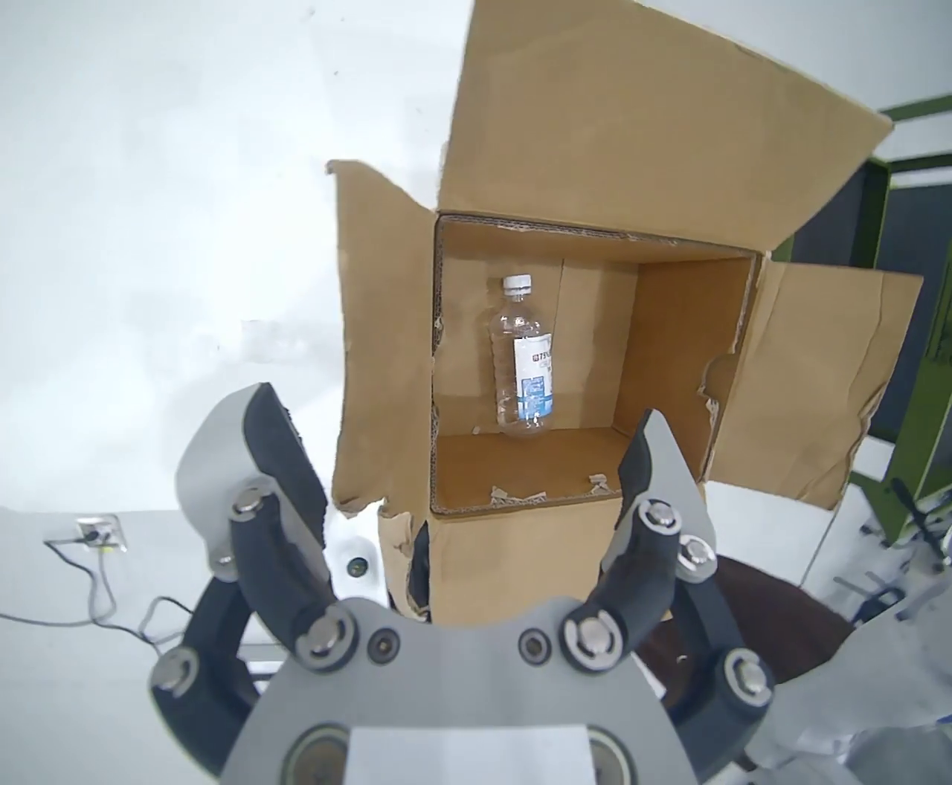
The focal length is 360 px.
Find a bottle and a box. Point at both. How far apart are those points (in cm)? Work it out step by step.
Bottle: at (520, 342), depth ≈ 37.5 cm
Box: at (633, 159), depth ≈ 21.2 cm
Gap in the image plane ≈ 10.0 cm
Depth gap = 37.5 − 21.2 = 16.3 cm
Straight-line distance = √(gap in the image plane² + depth gap²) = √(10.0² + 16.3²) = 19.1 cm
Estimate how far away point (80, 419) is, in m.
0.342
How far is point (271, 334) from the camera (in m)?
0.369
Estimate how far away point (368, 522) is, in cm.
77.0
